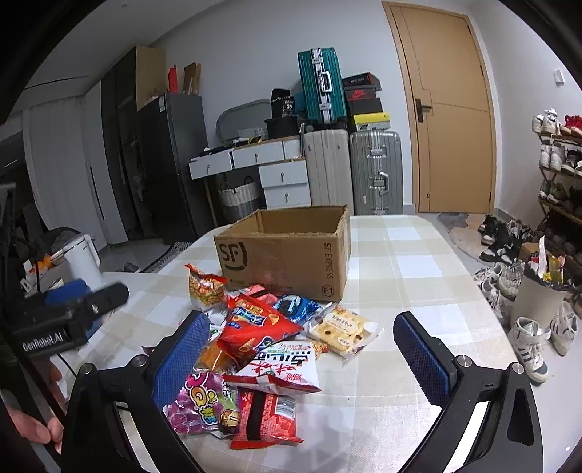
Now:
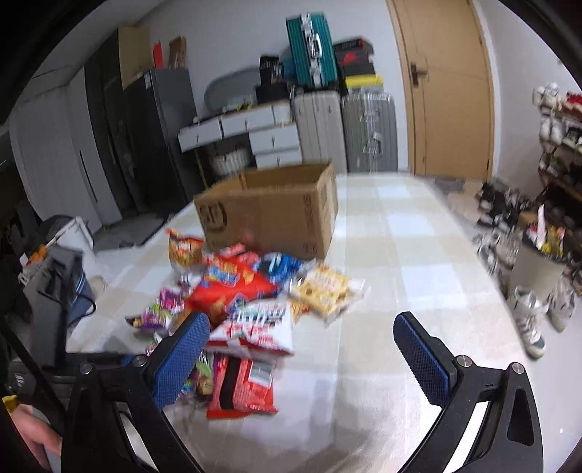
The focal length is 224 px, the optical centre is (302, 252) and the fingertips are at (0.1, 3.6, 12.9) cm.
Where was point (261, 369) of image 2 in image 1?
[286, 403]
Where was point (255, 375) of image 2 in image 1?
[280, 409]
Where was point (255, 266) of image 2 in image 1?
[276, 306]
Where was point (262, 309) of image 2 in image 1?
[288, 349]
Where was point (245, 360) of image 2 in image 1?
[270, 395]
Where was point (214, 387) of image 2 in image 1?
[239, 420]
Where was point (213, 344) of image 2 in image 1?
[242, 381]
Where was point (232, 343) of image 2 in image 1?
[261, 380]
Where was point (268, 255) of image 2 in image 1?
[288, 297]
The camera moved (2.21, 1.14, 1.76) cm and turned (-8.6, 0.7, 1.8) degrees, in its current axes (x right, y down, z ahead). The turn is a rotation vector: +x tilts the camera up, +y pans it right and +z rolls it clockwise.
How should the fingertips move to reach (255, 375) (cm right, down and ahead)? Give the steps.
In image 1: (280, 409)
Lens distortion: too large to triangulate
Depth by eye ~ 16.5 cm
Right of the camera ~ -3.9 cm
Down from the camera ~ 10.4 cm
Offset = (right, down, depth) - fingertips = (-3.9, 10.4, 16.5) - (0.1, 3.6, 12.9) = (-4.0, 6.8, 3.6) cm
Would the fingertips close on that exact spot? no
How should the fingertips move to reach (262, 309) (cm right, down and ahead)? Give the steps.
In image 1: (288, 349)
Lens distortion: small
Corrected for the turn = (288, 349) rotated by (8.6, -0.7, -1.8) degrees = (288, 312)
Parallax in x = 288 - 262 = 26 px
Pixels from centre = 288 - 302 = -14 px
Depth = (focal length * move right - pixels from centre * move ahead) / parallax = (224 * 2.21 - (-14) * 1.76) / 26 = (495.04 - (-24.64)) / 26 = 519.68 / 26 = 20.0 cm
Right of the camera ~ -3.7 cm
Down from the camera ~ 5.2 cm
Offset = (right, down, depth) - fingertips = (-3.7, 5.2, 20.0) - (0.1, 3.6, 12.9) = (-3.8, 1.6, 7.1) cm
Would the fingertips close on that exact spot? no
